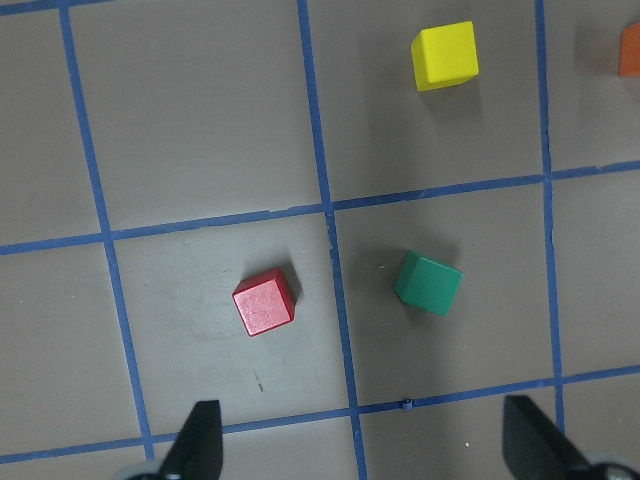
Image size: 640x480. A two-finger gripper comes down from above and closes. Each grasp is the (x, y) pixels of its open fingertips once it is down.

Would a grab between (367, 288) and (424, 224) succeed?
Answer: No

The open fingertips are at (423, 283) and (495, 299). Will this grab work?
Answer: No

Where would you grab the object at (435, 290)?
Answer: [[413, 309], [435, 248]]

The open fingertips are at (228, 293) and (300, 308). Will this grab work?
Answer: Yes

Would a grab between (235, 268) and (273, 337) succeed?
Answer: Yes

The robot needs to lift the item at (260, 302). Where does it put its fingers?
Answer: [[233, 311], [297, 288]]

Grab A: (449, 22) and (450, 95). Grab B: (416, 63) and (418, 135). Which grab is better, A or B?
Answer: A

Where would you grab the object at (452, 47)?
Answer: [[431, 20], [449, 99]]

